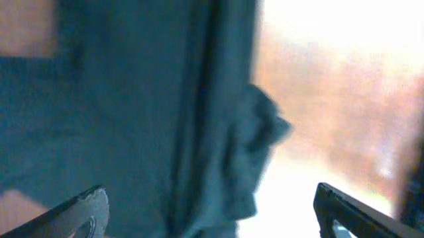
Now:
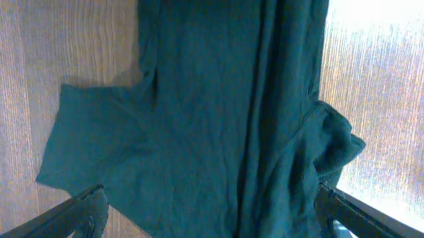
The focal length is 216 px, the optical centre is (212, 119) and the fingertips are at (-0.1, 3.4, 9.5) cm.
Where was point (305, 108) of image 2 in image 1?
[237, 92]
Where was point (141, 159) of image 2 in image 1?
[62, 143]
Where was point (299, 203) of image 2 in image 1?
[230, 182]
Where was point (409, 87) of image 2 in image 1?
[327, 75]
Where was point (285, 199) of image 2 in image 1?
[219, 180]
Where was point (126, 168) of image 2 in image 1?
[45, 153]
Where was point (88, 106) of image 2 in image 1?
out of view
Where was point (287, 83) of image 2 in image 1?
[222, 65]
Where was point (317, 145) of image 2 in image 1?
[247, 128]
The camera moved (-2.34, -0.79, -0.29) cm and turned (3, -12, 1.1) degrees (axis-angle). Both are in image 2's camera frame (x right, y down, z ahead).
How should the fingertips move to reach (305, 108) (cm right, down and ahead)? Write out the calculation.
Match in image 1: (237, 92)
Lens distortion: small
Without the rotation = (237, 92) rotated by (-3, 12, -1.1) degrees = (284, 102)
Parallax in x = 284 - 305 = -21 px
Pixels from centre = 284 - 212 = 72 px
Depth = (focal length · move right - pixels from centre · move ahead) / parallax = (216 · (-2.34) - 72 · (-0.29)) / (-21) = (-505.44 - (-20.88)) / (-21) = -484.56 / (-21) = 23.1 cm
Right of the camera = (x - centre x) · depth / focal length = (305 - 212) · 23.1 / 216 = 9.9 cm
Down from the camera = (y - centre y) · depth / focal length = (108 - 119) · 23.1 / 216 = -1.2 cm
From the fingertips = (right, down, depth) - fingertips = (9.9, -1.2, 23.1) - (-0.1, 3.4, 9.5) = (10.0, -4.6, 13.6) cm
Is that point where the fingertips would close? no
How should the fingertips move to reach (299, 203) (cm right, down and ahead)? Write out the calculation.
Match in image 1: (230, 182)
Lens distortion: small
Without the rotation = (230, 182) rotated by (-3, 12, -1.1) degrees = (279, 197)
Parallax in x = 279 - 299 = -20 px
Pixels from centre = 279 - 212 = 67 px
Depth = (focal length · move right - pixels from centre · move ahead) / parallax = (216 · (-2.34) - 67 · (-0.29)) / (-20) = (-505.44 - (-19.43)) / (-20) = -486.01 / (-20) = 24.3 cm
Right of the camera ≈ 9.8 cm
Down from the camera ≈ 9.6 cm
From the fingertips = (right, down, depth) - fingertips = (9.8, 9.6, 24.3) - (-0.1, 3.4, 9.5) = (9.9, 6.2, 14.8) cm
Is that point where the fingertips would close? no
